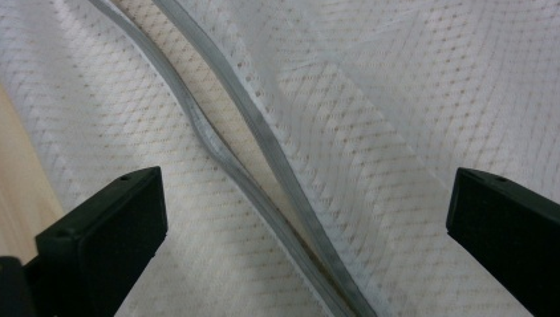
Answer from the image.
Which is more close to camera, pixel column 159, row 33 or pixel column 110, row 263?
Pixel column 110, row 263.

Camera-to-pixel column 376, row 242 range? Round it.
5 inches.

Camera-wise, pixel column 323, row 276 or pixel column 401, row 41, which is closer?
Pixel column 323, row 276.

